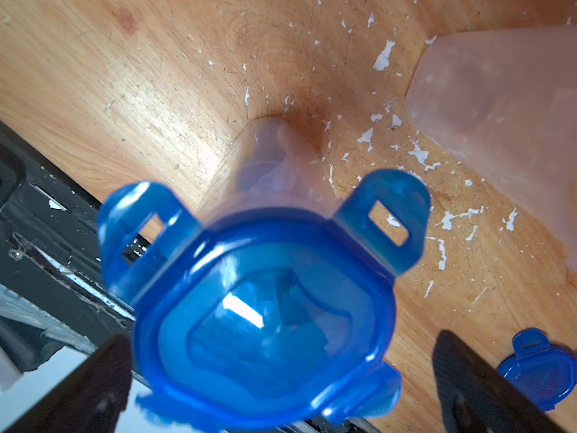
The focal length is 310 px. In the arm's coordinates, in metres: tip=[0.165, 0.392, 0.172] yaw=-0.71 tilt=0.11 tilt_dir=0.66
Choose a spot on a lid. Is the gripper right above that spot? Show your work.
Lid: at (263, 310)
Spot straight below the gripper: (285, 338)
Error right in the image ≈ -0.007 m
Error up in the image ≈ 0.011 m
Image right, in the arm's axes = (cos(yaw), sin(yaw)) = (cos(-0.71), sin(-0.71)) = (0.758, -0.652)
Image up, in the arm's axes = (-sin(yaw), cos(yaw)) = (0.652, 0.758)
Move = error right × image right + error up × image up = -0.007 × (0.758, -0.652) + 0.011 × (0.652, 0.758) = (0.002, 0.013) m
New position = tip + move = (0.165, 0.392) + (0.002, 0.013) = (0.167, 0.405) m
Distance to move = √(0.002² + 0.013²) = 0.013 m
Lined up (within 0.02 m)? 0.013 < 0.02, so yes
